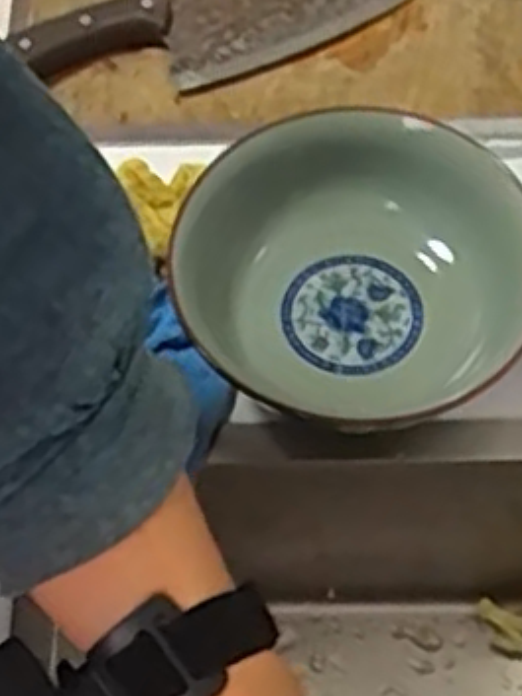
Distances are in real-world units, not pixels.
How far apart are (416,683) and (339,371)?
231 mm

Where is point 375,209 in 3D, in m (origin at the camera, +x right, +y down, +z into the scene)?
(0.054, -0.064, 0.539)

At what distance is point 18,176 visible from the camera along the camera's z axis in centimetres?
34.3

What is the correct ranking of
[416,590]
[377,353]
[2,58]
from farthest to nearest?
[416,590] → [377,353] → [2,58]

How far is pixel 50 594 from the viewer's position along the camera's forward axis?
0.36 meters

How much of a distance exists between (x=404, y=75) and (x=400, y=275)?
187 mm

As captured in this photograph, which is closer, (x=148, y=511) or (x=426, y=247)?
(x=148, y=511)

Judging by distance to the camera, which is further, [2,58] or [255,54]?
[255,54]

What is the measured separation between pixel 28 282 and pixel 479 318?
0.25 metres

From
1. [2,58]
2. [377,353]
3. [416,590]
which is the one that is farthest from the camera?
[416,590]

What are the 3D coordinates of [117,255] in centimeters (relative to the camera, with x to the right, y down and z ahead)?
(-4.4, -2.8, 34.5)

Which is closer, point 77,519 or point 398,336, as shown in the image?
point 77,519

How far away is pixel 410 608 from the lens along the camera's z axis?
0.66 metres

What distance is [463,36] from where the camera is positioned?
69.2cm

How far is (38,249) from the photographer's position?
0.34 meters

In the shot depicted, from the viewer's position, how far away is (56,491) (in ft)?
1.13

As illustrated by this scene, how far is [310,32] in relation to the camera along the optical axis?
2.287 ft

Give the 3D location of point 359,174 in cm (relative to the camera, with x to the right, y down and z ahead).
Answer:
(4.6, -8.0, 53.4)

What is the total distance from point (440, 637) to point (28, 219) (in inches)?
16.35

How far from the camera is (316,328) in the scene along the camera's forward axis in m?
0.53

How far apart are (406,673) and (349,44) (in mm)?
376

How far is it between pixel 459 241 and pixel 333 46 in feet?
0.72

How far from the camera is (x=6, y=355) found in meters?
0.34
